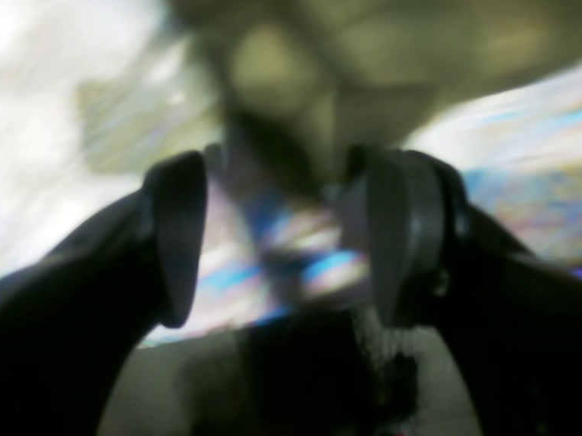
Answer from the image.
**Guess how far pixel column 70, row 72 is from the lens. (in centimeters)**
14.7 centimeters

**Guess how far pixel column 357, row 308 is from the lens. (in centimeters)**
17.0 centimeters

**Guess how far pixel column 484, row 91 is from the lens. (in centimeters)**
14.1 centimeters

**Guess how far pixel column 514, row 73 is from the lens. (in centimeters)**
13.8 centimeters

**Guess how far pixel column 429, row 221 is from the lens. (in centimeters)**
7.9 centimeters

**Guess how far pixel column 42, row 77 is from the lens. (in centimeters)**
14.8 centimeters

